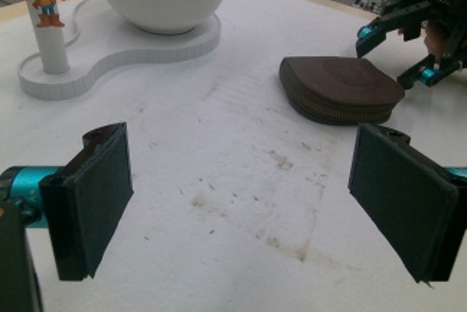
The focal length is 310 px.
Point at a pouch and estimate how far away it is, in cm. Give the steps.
Location: (342, 91)
Opposite edges: (284, 91), (402, 91)
Apparent span = 402 − 284 = 118 px
Physical span ≈ 10.9 cm
Depth = focal length × physical span / apparent span = 310 × 10.9 / 118 = 28.6 cm
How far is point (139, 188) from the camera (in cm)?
19.4
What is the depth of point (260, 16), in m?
0.463
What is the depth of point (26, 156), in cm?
20.0
